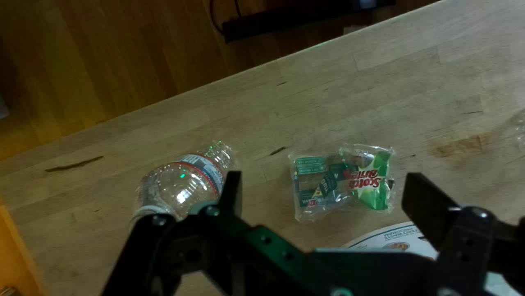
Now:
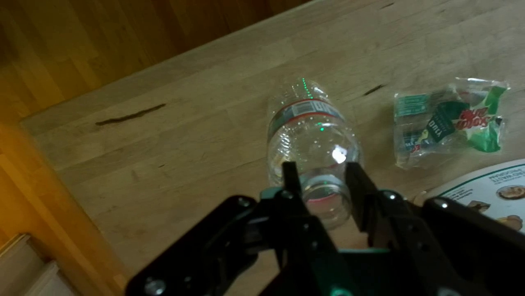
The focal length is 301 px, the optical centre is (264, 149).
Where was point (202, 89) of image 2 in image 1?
[134, 144]
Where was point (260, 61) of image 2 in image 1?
[181, 123]
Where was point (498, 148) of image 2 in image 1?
[385, 206]
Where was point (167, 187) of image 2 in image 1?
[101, 231]
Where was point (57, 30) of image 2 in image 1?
[74, 96]
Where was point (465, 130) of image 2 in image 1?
[356, 189]
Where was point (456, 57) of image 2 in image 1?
[345, 126]
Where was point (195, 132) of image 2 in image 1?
[127, 181]
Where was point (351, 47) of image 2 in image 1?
[255, 115]
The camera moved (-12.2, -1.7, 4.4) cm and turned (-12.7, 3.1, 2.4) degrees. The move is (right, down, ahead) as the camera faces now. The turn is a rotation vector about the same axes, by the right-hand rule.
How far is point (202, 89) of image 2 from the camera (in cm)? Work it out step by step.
Same point in image 1: (134, 144)
Lens distortion: small
Without the rotation = (134, 144) rotated by (12.7, -3.1, -2.4) degrees = (109, 81)
Disparity in x = 109 − 202 = -93 px
Pixels from centre = 109 − 264 = -155 px
Depth = (focal length × move right − pixels from centre × move ahead) ÷ disparity = (301 × (-12.2) − (-155) × 4.4) ÷ (-93) = (-3672.2 − (-682)) ÷ (-93) = -2990.2 ÷ (-93) = 32.2 cm
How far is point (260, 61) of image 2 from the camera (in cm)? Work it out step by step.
Same point in image 1: (181, 123)
Lens distortion: small
Without the rotation = (181, 123) rotated by (12.7, -3.1, -2.4) degrees = (156, 56)
Disparity in x = 156 − 260 = -104 px
Pixels from centre = 156 − 264 = -108 px
Depth = (focal length × move right − pixels from centre × move ahead) ÷ disparity = (301 × (-12.2) − (-108) × 4.4) ÷ (-104) = (-3672.2 − (-475.2)) ÷ (-104) = -3197 ÷ (-104) = 30.7 cm
